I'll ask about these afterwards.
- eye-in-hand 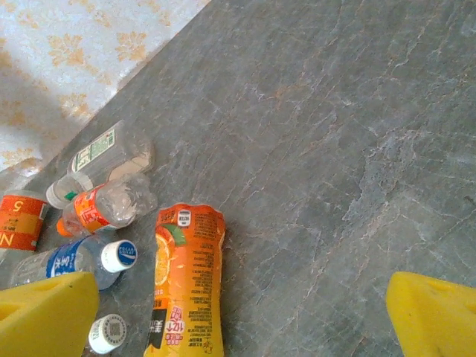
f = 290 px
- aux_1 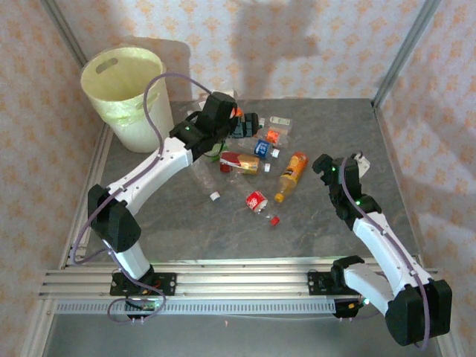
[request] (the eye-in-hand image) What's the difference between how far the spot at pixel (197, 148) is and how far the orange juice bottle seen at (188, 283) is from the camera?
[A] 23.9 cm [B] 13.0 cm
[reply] B
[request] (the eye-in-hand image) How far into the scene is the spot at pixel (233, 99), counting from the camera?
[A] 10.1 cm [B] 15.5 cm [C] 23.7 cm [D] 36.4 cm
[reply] D
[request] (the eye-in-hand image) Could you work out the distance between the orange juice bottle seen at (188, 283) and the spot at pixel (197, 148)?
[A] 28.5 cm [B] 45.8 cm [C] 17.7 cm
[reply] C
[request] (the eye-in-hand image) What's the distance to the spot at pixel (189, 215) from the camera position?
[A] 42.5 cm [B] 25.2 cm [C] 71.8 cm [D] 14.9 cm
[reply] B
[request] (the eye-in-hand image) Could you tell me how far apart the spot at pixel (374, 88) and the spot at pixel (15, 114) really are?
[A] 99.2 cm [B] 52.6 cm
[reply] B
